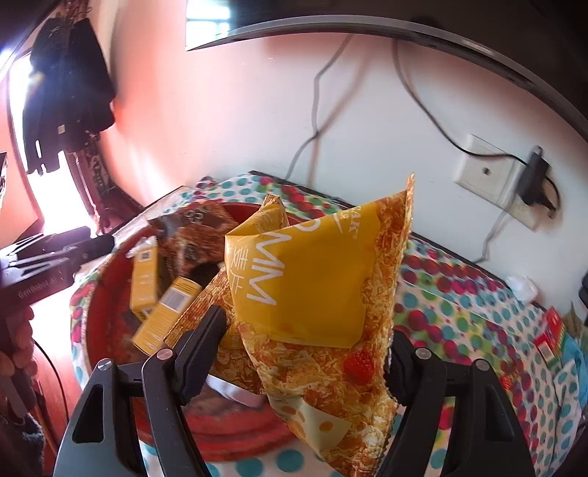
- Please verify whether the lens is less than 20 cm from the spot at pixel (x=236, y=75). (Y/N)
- N
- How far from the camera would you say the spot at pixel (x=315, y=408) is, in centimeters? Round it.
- roughly 7 cm
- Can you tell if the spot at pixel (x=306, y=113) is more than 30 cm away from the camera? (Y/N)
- Y
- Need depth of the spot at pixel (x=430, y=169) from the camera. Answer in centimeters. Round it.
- roughly 30 cm
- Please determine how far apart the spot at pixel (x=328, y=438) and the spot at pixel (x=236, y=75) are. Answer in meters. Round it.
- roughly 0.63 m
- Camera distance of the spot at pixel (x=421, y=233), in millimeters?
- roughly 371 mm
